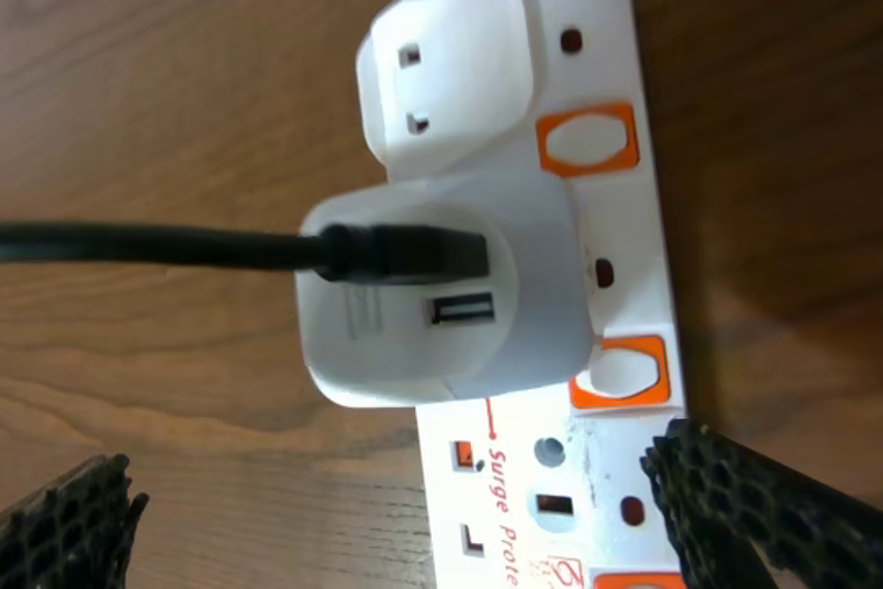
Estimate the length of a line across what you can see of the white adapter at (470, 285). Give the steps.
Actual size ≈ 6.2 cm
Edges: (299, 307), (585, 271)
Apparent size = sqrt((585 - 299)^2 + (307 - 271)^2) = 288 px
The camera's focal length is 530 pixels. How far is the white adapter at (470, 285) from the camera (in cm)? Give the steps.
Distance from the camera = focal length * actual size / apparent size = 530 * 6.2 / 288 = 11.4 cm
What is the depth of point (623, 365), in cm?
12.0
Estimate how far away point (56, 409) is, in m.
0.289
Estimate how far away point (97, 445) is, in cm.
27.1
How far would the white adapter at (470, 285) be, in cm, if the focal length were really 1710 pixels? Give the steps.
Distance from the camera = focal length * actual size / apparent size = 1710 * 6.2 / 288 = 36.8 cm
